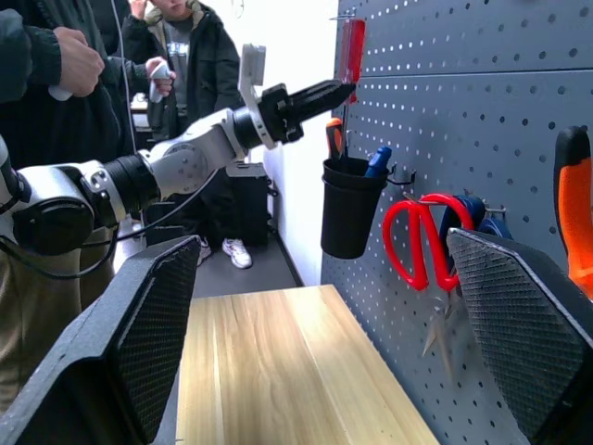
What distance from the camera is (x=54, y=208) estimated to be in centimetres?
32.2

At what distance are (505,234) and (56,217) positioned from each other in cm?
37.7

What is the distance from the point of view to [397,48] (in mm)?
438

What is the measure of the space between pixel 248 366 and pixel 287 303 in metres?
0.169

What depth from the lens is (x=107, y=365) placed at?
0.189ft

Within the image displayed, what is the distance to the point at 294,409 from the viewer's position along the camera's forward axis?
1.461 feet

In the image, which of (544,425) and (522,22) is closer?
(544,425)

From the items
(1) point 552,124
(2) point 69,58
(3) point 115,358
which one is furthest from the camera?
(2) point 69,58

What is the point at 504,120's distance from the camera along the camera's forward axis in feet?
0.970

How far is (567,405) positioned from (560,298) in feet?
0.061

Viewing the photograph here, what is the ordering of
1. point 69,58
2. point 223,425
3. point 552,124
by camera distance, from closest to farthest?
point 552,124, point 223,425, point 69,58

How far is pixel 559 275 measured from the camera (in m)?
0.070

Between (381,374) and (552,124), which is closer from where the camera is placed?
(552,124)

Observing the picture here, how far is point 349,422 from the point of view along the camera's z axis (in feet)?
1.415

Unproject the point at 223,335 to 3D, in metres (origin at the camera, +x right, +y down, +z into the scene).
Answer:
(-0.107, 0.178, 0.574)

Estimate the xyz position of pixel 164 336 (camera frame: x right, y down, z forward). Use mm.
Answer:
(-26, 24, 75)

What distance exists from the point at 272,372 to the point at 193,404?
112 millimetres

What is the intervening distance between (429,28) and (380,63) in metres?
0.109

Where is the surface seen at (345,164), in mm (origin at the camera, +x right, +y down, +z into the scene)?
(65, -70, 445)

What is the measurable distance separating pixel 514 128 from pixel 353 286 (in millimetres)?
431

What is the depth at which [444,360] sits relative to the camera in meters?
0.410

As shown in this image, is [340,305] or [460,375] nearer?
[460,375]

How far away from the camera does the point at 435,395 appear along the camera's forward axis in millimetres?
432
